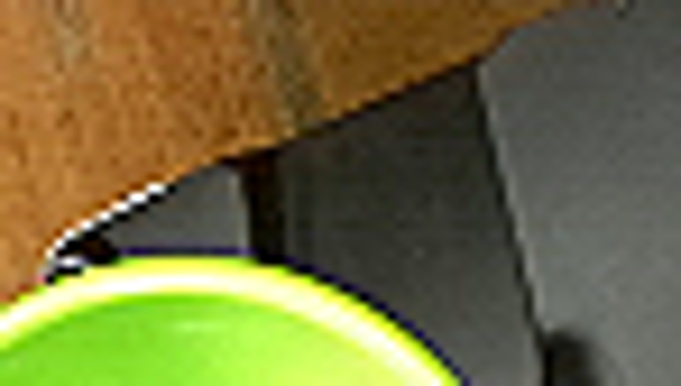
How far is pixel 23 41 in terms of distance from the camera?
1.13 m

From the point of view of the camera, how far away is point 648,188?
43.5 centimetres

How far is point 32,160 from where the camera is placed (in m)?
1.12

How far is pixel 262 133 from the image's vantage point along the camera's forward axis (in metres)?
0.93

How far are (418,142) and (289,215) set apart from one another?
11.9cm

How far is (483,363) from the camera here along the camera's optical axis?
0.49 m

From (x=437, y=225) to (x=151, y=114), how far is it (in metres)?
0.56

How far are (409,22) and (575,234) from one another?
442mm

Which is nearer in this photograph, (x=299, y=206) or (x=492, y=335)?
(x=492, y=335)

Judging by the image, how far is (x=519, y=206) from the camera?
1.542 ft

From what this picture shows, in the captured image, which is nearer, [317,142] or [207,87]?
[317,142]

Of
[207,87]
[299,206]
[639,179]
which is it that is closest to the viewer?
[639,179]

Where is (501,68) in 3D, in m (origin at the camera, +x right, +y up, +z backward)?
(0.094, 0.072, -0.486)

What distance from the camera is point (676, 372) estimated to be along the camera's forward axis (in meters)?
0.42

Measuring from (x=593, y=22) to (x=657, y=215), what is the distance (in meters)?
0.11

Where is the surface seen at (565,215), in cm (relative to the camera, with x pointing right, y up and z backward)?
(12.5, -1.3, -45.5)

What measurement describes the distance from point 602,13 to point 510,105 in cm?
7.0

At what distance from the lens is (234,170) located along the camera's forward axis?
2.041ft

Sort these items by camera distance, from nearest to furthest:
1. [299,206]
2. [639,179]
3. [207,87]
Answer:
1. [639,179]
2. [299,206]
3. [207,87]

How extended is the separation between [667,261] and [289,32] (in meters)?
0.58

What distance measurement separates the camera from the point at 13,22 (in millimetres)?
1144

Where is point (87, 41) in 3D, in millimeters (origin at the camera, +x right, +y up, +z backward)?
(-309, 185, -1073)
